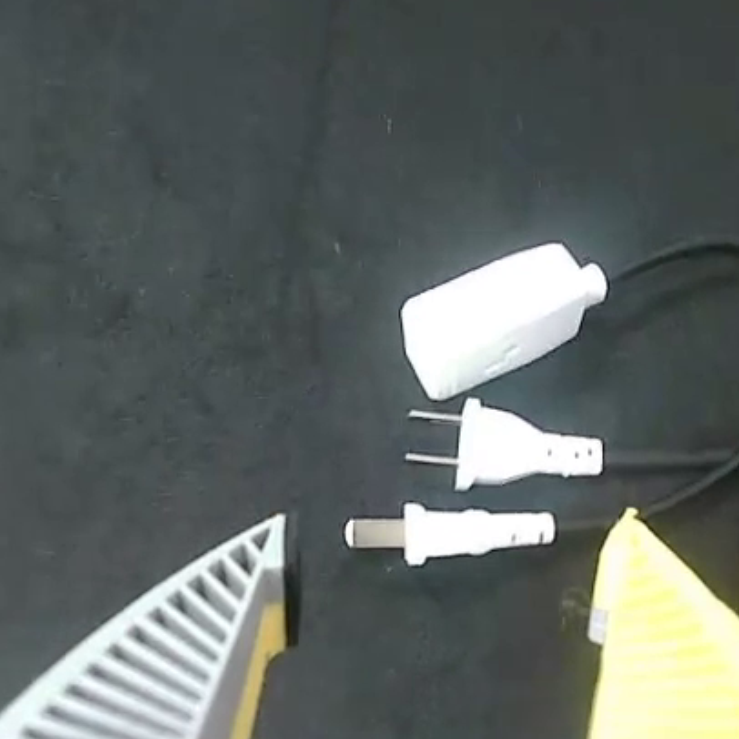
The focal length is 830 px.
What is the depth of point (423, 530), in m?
0.202
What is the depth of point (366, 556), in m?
0.215
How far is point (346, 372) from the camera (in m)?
0.232
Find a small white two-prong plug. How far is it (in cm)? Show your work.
Pixel: (505, 450)
Opposite edges: (499, 410), (507, 481)
Span in the image = sqrt((507 - 499)^2 + (481 - 410)^2) = 71 px
True span: about 1.8 cm
Depth = focal length * true span / span in the image = 830 * 1.8 / 71 = 21.0 cm
